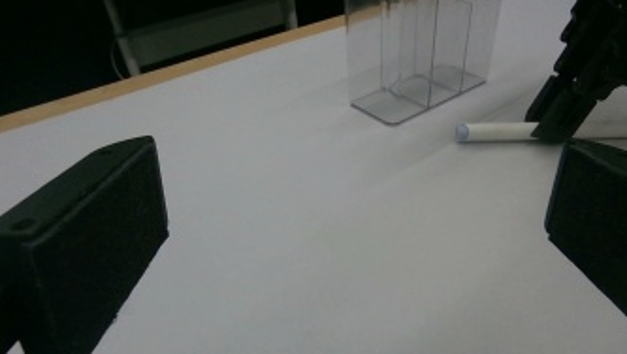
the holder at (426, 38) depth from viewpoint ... 311 mm.
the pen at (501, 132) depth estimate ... 300 mm.
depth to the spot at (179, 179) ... 314 mm.
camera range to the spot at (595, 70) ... 244 mm.
